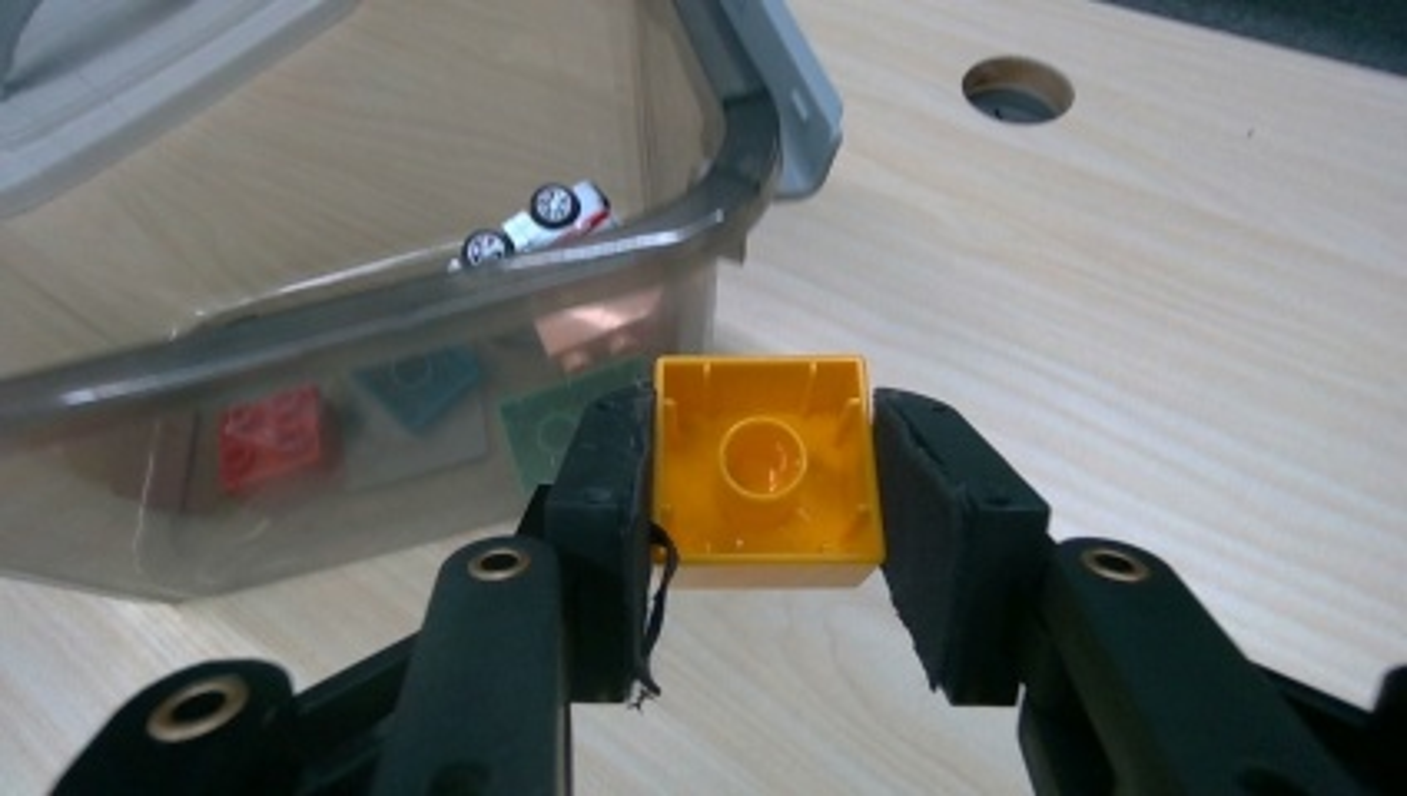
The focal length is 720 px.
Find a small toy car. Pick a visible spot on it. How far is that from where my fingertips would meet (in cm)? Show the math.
Where the fingertips would meet: at (759, 439), depth ≈ 11.2 cm
Small toy car: at (569, 210), depth ≈ 24.4 cm
Ahead = object depth − fingertip depth = 24.4 − 11.2 = 13.2 cm
Right of the fingertips ≈ -5.4 cm
Down from the fingertips ≈ -7.0 cm
Total distance = √(ahead² + right² + down²) = √(13.2² + (-5.4)² + (-7.0)²) = 15.9 cm
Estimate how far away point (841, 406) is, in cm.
11.3
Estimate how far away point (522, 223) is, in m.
0.239
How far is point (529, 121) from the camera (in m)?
0.338
